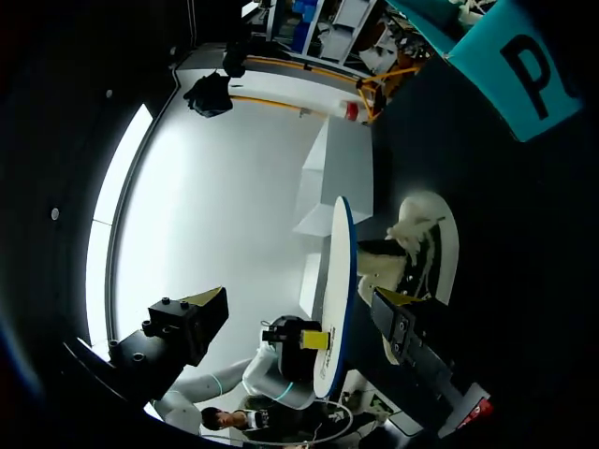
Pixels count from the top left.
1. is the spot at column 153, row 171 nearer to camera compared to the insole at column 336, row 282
No.
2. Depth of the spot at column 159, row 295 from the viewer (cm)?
Looks like 136.6 cm.
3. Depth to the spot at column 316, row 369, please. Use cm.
That's 19.9 cm.
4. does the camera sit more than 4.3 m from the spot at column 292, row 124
No.
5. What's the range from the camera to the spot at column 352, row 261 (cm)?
Approximately 17.5 cm.
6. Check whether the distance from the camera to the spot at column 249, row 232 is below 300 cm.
Yes.
